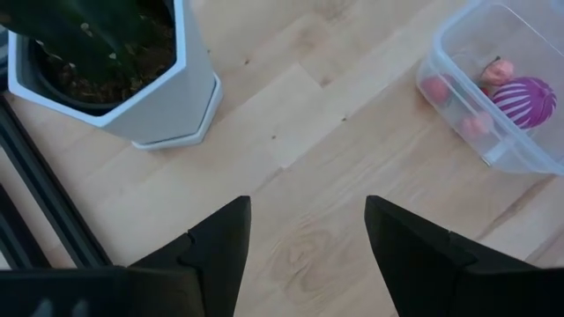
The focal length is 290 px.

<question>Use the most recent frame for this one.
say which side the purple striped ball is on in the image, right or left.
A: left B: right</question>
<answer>B</answer>
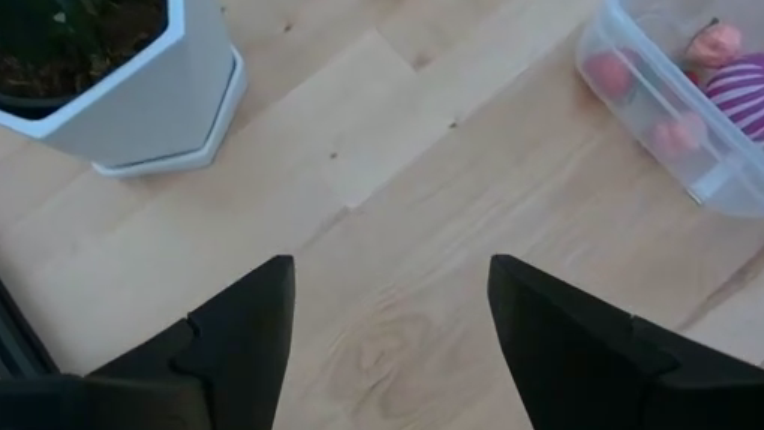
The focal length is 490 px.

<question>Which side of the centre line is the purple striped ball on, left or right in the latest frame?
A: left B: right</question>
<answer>B</answer>
